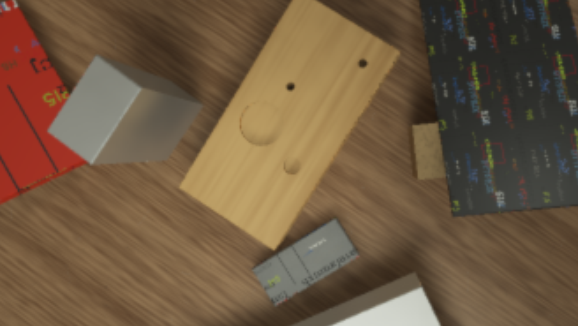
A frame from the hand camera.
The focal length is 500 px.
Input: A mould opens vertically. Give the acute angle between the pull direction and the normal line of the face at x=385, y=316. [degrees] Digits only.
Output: 1
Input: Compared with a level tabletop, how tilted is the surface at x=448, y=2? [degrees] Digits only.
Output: 17
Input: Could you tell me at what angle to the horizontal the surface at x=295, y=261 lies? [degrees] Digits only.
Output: 0
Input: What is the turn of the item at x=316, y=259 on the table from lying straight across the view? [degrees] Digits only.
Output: 33
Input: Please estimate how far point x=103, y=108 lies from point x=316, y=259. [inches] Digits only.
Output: 6.8
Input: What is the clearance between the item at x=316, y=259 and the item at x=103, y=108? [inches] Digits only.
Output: 4.0
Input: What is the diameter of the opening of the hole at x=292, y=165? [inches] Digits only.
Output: 0.4
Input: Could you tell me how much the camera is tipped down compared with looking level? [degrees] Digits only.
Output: 82
